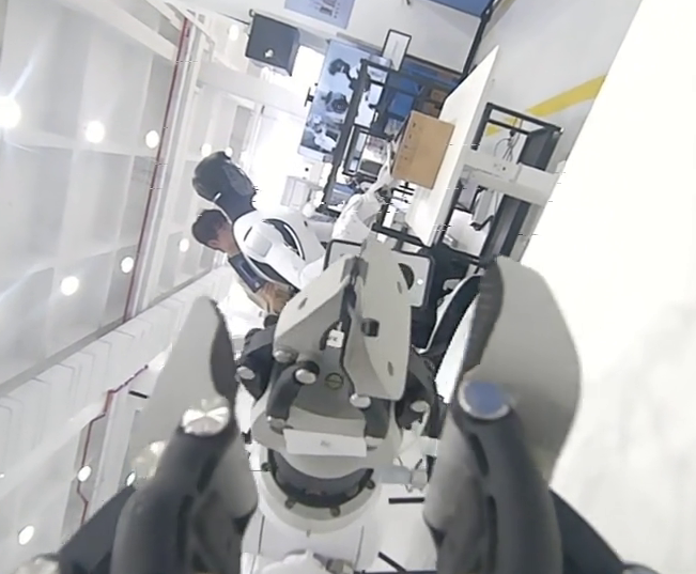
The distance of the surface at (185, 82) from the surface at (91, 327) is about 278 centimeters.
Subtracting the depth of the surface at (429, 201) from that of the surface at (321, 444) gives -141 centimeters.
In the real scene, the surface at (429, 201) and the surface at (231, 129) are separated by 446 centimeters, point to point.
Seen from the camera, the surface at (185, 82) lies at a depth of 515 centimeters.
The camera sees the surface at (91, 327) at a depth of 512 centimeters.
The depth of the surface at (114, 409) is 546 centimeters.
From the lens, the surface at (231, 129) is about 553 centimeters away.
